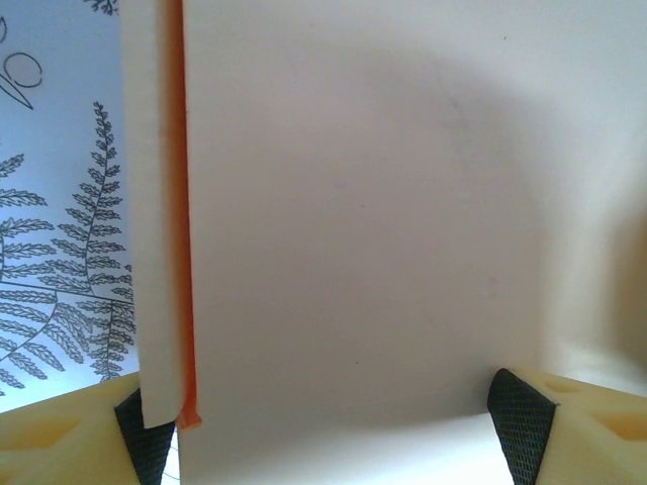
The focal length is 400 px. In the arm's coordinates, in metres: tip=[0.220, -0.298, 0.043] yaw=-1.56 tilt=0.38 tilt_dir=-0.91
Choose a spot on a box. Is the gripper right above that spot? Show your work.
Box: at (385, 223)
Where the gripper would land: (334, 387)
Gap right in the picture ≈ 0.012 m
Gap up in the picture ≈ 0.039 m
Picture right, in the arm's axes = (cos(yaw), sin(yaw)) = (cos(-1.56), sin(-1.56)) = (0.011, -1.000)
Picture up, in the arm's axes = (-sin(yaw), cos(yaw)) = (1.000, 0.011)
Move = gap right * picture right + gap up * picture up = 0.012 * (0.011, -1.000) + 0.039 * (1.000, 0.011) = (0.039, -0.012) m
Target = tip + move = (0.220, -0.298) + (0.039, -0.012) = (0.259, -0.310) m
Length of the move = sqrt(0.039^2 + (-0.012)^2) = 0.041 m
Lined up (within 0.02 m)? 0.041 >= 0.02, so no
